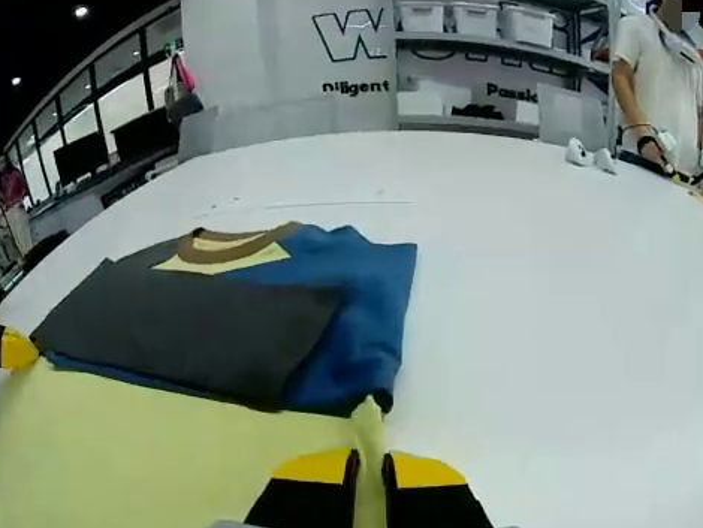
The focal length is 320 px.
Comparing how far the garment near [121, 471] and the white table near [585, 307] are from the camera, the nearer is the garment.
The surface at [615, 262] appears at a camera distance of 21.6 cm.
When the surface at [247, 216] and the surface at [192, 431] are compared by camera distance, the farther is the surface at [247, 216].
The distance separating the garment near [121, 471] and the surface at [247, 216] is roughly 30.6 cm.
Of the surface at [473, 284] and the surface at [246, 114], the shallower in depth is the surface at [473, 284].
